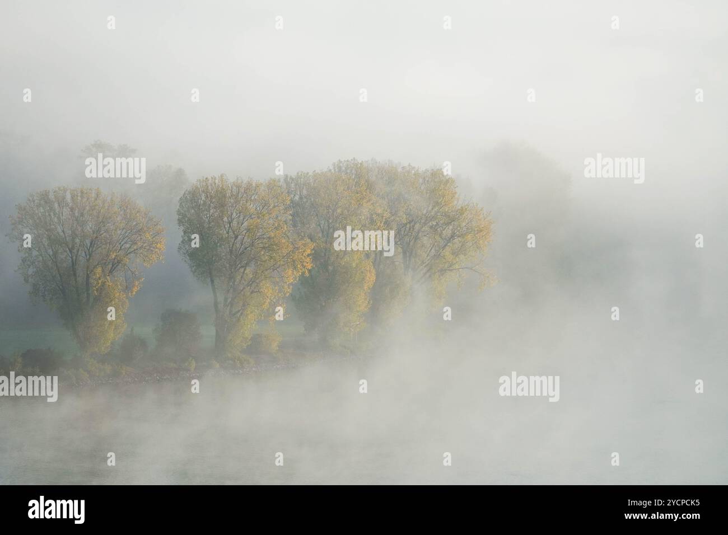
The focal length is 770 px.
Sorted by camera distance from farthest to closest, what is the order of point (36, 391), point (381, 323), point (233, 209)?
point (381, 323) > point (233, 209) > point (36, 391)

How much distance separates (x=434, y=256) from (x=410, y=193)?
17.1ft

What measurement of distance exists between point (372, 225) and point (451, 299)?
1798 centimetres

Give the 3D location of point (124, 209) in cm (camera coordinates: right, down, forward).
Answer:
(-1363, -330, 4406)

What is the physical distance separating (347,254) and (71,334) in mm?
19362

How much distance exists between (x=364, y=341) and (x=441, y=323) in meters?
10.7

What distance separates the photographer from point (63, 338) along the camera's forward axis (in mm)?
52938

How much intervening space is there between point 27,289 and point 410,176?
103 feet

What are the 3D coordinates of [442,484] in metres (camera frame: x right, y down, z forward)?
(3.02, 8.35, 29.69)

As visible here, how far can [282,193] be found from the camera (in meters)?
50.5

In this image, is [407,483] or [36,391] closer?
[407,483]

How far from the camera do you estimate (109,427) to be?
3466cm

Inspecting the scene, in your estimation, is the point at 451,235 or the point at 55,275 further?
the point at 451,235

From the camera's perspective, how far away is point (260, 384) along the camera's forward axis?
45.7 meters

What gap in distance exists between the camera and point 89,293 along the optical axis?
4334 centimetres

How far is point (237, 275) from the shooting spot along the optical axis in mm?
48906

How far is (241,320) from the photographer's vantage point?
48438mm

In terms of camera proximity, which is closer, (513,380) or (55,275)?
(55,275)

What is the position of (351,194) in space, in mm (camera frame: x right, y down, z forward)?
(-903, -5236, 55438)

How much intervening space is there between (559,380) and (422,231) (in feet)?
52.3

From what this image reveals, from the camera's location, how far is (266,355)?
51.3 m

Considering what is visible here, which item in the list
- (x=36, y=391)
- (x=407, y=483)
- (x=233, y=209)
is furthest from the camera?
(x=233, y=209)

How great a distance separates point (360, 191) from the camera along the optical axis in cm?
5662
